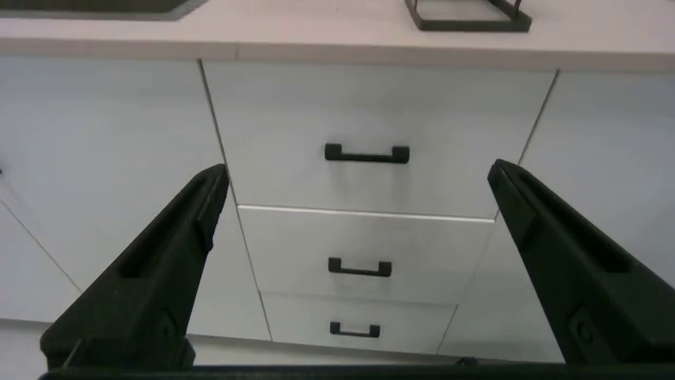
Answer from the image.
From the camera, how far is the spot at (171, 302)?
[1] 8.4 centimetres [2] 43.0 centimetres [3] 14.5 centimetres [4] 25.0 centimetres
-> [1]
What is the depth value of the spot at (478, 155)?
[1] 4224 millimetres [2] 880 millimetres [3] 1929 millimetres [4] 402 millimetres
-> [4]
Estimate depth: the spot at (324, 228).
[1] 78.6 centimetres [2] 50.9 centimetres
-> [2]
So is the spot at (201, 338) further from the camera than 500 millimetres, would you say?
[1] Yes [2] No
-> [1]
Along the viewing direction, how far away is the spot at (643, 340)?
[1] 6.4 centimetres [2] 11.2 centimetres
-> [1]
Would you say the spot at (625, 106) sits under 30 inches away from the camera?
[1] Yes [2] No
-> [1]
